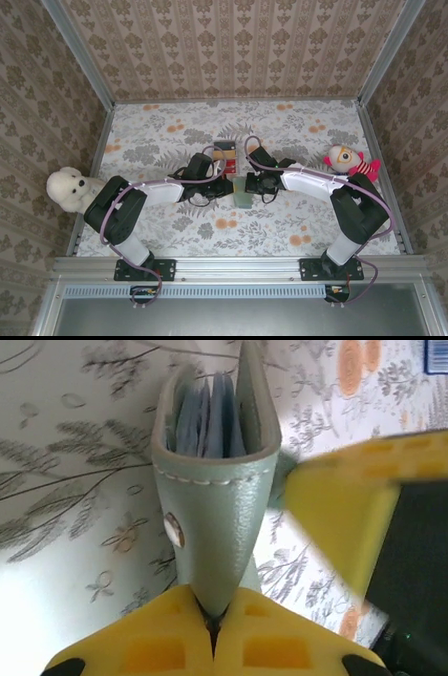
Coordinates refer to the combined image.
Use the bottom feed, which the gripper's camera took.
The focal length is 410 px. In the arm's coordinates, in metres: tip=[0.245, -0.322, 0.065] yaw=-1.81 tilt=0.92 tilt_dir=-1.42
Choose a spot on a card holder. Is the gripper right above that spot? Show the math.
Card holder: pixel (217, 497)
Where the gripper would land: (86, 560)
Offset right in the image ~ -0.013 m, after correcting for the viewing angle (in raw pixels, the point is right of the landing spot)
Offset up in the image ~ 0.031 m
Image right, in the arm's axes = (cos(yaw), sin(yaw)) = (cos(-1.81), sin(-1.81)) = (-0.237, -0.972)
Image up, in the arm's axes = (-sin(yaw), cos(yaw)) = (0.972, -0.237)
Move = offset right * image right + offset up * image up = -0.013 * (-0.237, -0.972) + 0.031 * (0.972, -0.237) = (0.033, 0.005) m
Goal = tip + move = (0.245, -0.322) + (0.033, 0.005) = (0.278, -0.317) m
Distance to move = sqrt(0.033**2 + 0.005**2) = 0.033 m
Lined up (within 0.02 m)? 0.033 >= 0.02, so no
